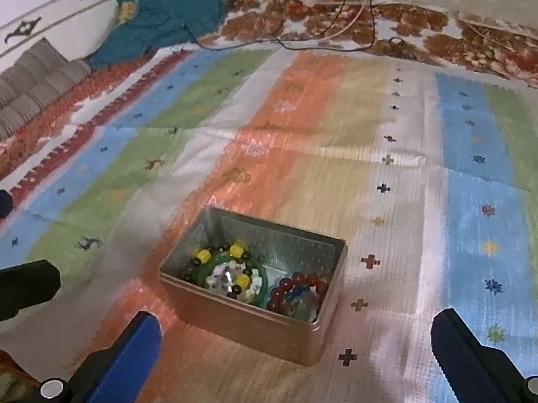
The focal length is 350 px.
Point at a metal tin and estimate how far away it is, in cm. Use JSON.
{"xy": [291, 249], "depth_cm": 32.2}
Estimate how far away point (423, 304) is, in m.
0.309
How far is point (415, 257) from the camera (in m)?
0.352
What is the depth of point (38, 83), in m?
0.661
